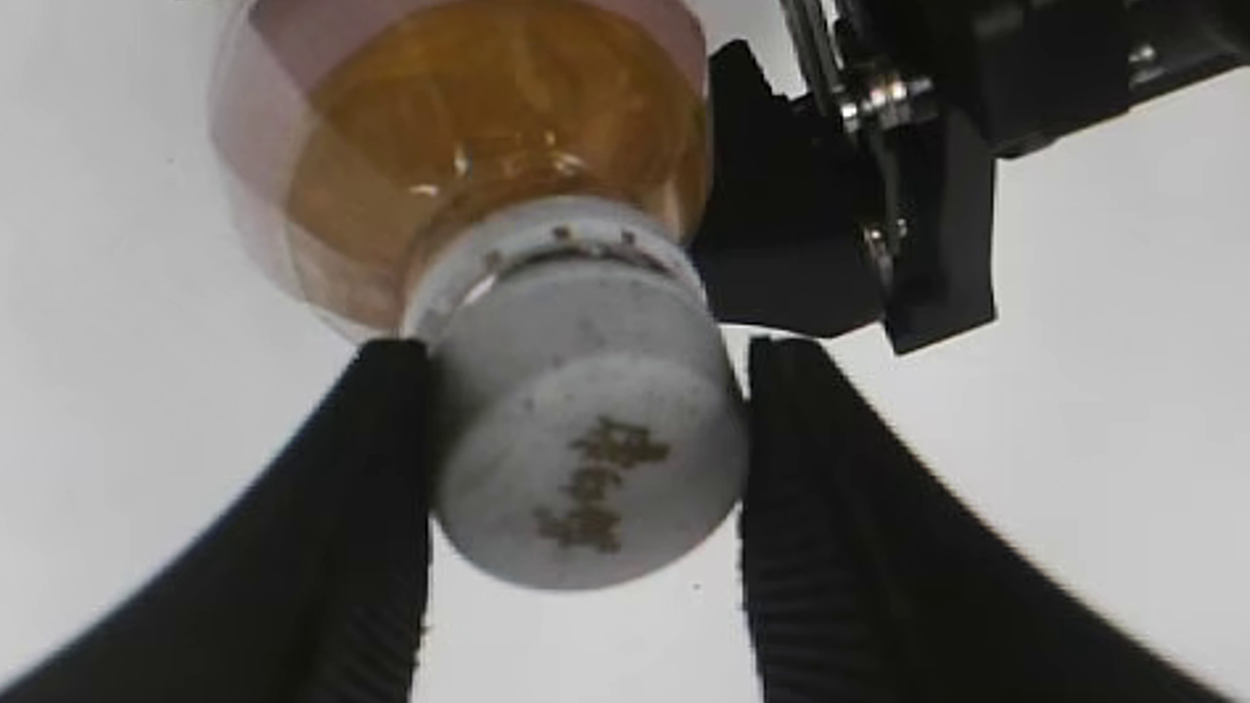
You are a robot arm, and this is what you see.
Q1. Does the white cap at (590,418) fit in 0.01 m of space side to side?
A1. no

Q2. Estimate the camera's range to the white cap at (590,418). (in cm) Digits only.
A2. 11.1

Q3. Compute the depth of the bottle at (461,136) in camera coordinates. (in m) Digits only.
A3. 0.139

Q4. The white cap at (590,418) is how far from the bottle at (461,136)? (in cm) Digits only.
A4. 4.0

